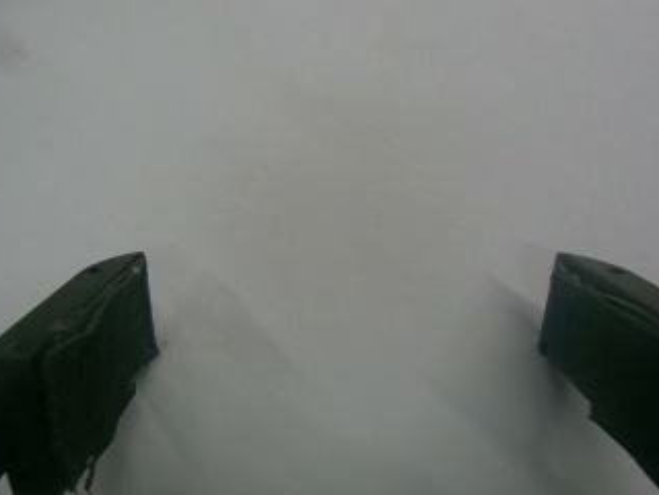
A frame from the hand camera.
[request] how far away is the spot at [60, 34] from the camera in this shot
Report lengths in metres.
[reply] about 0.151 metres
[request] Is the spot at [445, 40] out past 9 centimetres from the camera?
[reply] yes
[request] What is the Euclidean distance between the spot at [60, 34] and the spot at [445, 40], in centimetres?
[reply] about 13.4 centimetres
